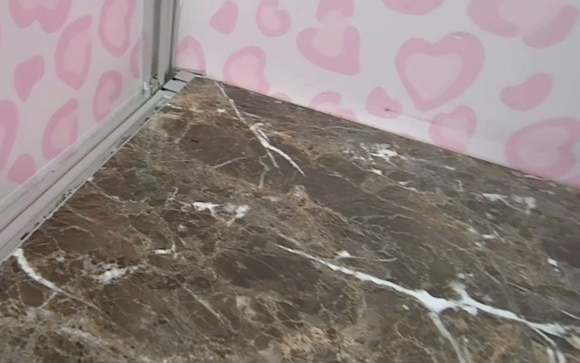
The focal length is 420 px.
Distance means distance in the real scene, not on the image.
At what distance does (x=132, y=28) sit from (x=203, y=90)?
107 millimetres

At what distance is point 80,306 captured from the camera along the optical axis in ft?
0.728

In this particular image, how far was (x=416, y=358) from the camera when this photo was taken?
0.265 metres

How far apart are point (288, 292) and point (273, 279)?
0.012m

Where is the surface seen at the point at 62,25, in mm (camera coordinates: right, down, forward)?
(-200, -131, 334)

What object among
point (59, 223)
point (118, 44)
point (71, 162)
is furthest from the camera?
point (118, 44)

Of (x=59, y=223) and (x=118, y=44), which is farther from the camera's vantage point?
(x=118, y=44)

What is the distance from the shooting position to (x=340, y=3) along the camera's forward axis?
1.483 feet

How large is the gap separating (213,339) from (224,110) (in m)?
0.250

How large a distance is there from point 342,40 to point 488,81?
137 mm

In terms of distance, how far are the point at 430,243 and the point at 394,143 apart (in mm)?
129

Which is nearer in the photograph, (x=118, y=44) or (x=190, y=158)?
(x=190, y=158)

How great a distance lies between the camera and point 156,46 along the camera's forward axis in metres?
0.479

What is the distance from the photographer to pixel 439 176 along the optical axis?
0.422 m

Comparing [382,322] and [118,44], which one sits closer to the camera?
[382,322]

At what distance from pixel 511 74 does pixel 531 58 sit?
0.017 meters

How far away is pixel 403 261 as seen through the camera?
1.071 ft

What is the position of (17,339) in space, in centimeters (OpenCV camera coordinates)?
(-14.7, 8.1, 19.6)

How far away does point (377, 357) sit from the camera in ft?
0.847

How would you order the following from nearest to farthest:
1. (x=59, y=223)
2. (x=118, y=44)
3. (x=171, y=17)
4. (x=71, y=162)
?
1. (x=59, y=223)
2. (x=71, y=162)
3. (x=118, y=44)
4. (x=171, y=17)

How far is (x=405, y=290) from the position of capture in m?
0.304

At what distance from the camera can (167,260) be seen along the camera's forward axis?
26.6 centimetres

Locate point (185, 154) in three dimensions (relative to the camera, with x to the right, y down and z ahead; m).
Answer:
(-0.093, -0.023, 0.359)
